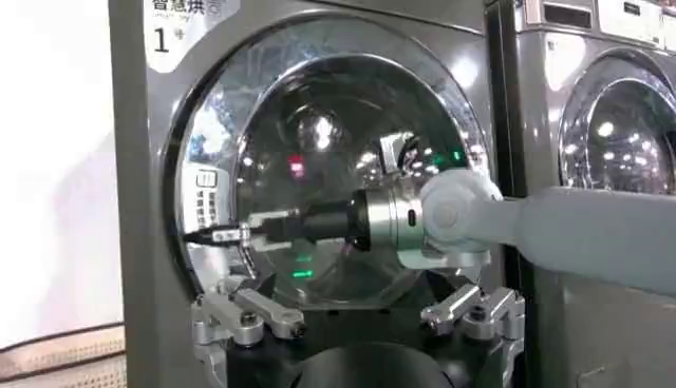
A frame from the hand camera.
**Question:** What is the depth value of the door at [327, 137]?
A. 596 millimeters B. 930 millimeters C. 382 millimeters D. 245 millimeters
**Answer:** A

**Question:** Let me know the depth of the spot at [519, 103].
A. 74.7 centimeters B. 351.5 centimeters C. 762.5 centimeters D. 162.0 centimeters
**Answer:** A

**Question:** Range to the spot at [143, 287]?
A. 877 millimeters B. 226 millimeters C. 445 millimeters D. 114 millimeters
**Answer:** C

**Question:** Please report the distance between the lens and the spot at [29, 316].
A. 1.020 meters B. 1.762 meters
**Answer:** A

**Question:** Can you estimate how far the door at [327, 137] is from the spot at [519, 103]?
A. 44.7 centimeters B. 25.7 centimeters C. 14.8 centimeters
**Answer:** A

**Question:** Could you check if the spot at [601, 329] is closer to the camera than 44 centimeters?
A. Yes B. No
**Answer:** B

